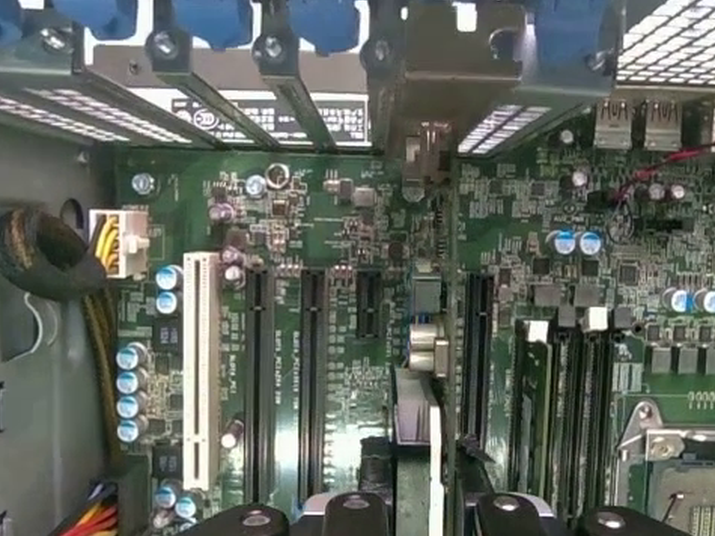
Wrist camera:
Of the two, the spot at (580,0) and the CPU socket at (711,469), the farther is the CPU socket at (711,469).
The z-distance from the camera to the spot at (593,274) is 0.220 m.
The camera sees the spot at (306,405) at a depth of 0.227 m.
From where the picture was taken, the spot at (645,133) is about 0.200 m away.
